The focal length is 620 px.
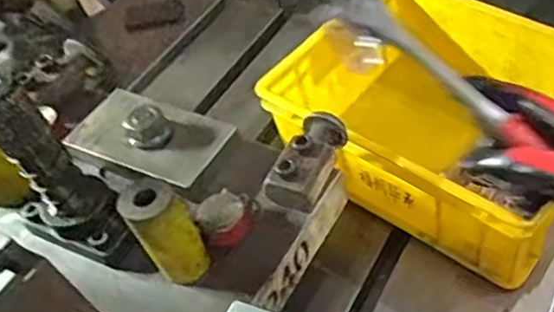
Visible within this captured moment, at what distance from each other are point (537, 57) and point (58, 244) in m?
0.531

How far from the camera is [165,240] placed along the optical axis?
1.650ft

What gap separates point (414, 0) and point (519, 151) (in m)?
0.462

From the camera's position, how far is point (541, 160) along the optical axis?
0.351 metres

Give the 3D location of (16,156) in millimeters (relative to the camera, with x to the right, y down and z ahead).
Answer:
(-188, 0, 516)

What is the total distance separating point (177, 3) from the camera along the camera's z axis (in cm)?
109.1

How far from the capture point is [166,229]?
0.496 m

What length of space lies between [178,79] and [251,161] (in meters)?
0.353

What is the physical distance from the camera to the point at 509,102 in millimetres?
378

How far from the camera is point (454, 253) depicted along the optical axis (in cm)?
63.0

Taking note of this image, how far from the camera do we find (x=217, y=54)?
976 mm

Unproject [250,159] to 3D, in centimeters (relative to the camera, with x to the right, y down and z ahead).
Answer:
(-2.1, 0.3, 62.6)

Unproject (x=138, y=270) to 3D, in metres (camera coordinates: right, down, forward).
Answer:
(-0.113, 0.098, 0.568)

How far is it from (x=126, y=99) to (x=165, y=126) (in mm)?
85

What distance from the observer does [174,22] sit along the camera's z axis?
3.456ft

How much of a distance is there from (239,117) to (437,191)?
20.49 inches

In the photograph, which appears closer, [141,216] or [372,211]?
[141,216]

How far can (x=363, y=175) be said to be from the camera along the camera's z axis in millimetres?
667

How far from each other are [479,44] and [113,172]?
44.5 cm
